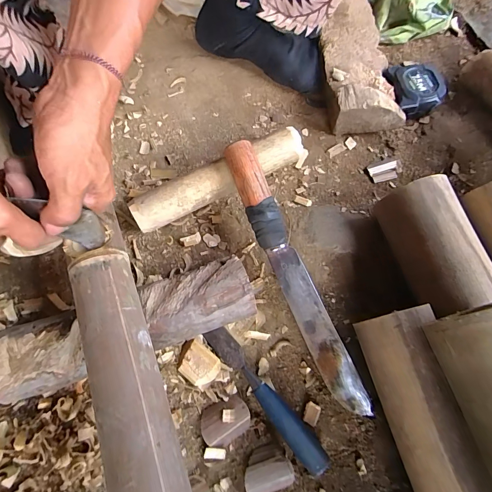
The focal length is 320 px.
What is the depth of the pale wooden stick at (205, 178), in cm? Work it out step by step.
Endpoints: (133, 219), (301, 140)
Actual size ≈ 24.9 cm
Size in pixels = √((301 - 133)² + (219 - 140)²) = 186 px
Depth = focal length · actual size / size in pixels = 320 · 24.9 / 186 = 42.8 cm
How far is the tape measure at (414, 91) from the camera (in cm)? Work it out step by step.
Endpoints: (399, 64), (425, 116)
Actual size ≈ 9.1 cm
Size in pixels = √((425 - 399)² + (116 - 64)²) = 58 px
Depth = focal length · actual size / size in pixels = 320 · 9.1 / 58 = 50.2 cm
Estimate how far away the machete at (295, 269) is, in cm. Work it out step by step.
Endpoints: (232, 145), (357, 415)
Actual size ≈ 35.1 cm
Size in pixels = √((357 - 232)² + (415 - 145)²) = 298 px
Depth = focal length · actual size / size in pixels = 320 · 35.1 / 298 = 37.7 cm
